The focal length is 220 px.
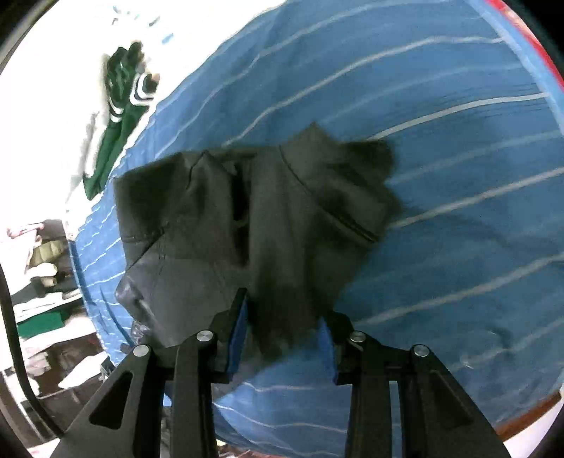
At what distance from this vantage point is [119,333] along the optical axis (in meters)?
0.450

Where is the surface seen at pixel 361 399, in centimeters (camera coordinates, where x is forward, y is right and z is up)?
(4.8, 2.4, -4.7)

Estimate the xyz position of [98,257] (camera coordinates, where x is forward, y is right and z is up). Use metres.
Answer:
(0.424, -0.470, -0.045)

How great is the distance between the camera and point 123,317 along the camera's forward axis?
0.399 m

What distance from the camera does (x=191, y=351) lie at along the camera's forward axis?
6.9cm

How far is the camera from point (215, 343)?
0.254ft

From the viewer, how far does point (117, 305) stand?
0.404 m

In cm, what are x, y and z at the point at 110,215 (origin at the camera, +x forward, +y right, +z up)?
(34.9, -34.5, 5.1)

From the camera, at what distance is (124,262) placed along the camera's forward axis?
33.9cm

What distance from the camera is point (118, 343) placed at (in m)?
0.481

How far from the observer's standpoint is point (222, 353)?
7.4 centimetres

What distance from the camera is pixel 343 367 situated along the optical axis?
67mm
